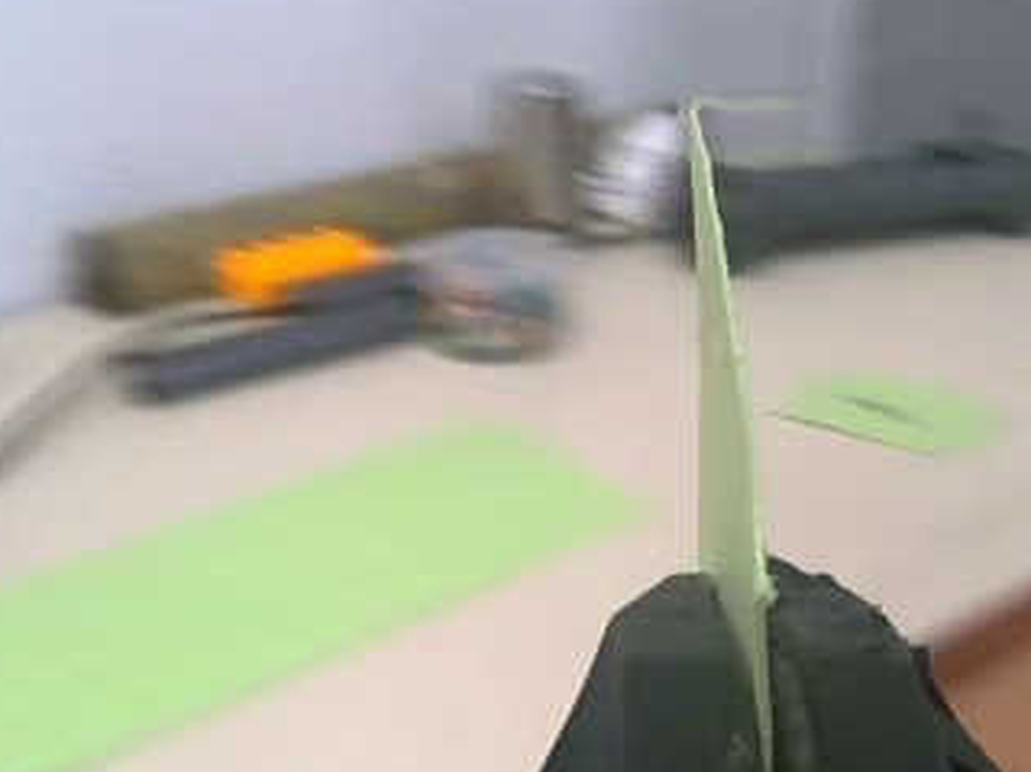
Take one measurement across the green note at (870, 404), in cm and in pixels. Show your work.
Physical span: about 8.2 cm
Endpoints: (799, 388), (994, 434)
Apparent span = sqrt((994 - 799)^2 + (434 - 388)^2) = 200 px
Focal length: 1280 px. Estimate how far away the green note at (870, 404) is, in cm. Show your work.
Distance from the camera = focal length * physical span / apparent span = 1280 * 8.2 / 200 = 52.5 cm
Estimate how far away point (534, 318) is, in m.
0.560
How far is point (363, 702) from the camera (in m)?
0.346
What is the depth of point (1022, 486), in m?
0.455
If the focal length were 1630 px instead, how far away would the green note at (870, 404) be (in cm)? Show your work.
Distance from the camera = focal length * physical span / apparent span = 1630 * 8.2 / 200 = 66.8 cm
